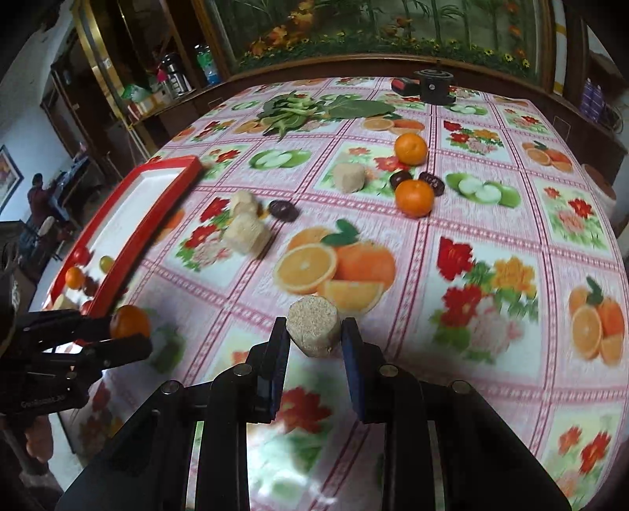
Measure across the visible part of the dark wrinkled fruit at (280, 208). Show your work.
Physical size ≈ 2.8 cm
Endpoints: (269, 203), (297, 217)
Size in pixels = √((297 − 269)² + (217 − 203)²) = 31 px
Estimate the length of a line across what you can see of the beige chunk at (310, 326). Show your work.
Physical size ≈ 2.4 cm
Endpoints: (286, 326), (340, 326)
Size in pixels = 340 − 286 = 54 px
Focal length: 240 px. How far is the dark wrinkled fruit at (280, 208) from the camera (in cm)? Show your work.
Distance from the camera = focal length × physical size ÷ size in pixels = 240 × 2.8 ÷ 31 = 21.7 cm
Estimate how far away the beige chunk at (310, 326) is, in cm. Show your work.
Distance from the camera = focal length × physical size ÷ size in pixels = 240 × 2.4 ÷ 54 = 10.7 cm
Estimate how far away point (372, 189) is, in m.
0.21
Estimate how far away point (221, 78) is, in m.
1.08
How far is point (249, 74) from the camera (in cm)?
103.0
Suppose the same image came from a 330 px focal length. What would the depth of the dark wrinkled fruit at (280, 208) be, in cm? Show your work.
Distance from the camera = focal length × physical size ÷ size in pixels = 330 × 2.8 ÷ 31 = 29.8 cm
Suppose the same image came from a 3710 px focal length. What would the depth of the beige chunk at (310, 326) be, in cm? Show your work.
Distance from the camera = focal length × physical size ÷ size in pixels = 3710 × 2.4 ÷ 54 = 164.9 cm
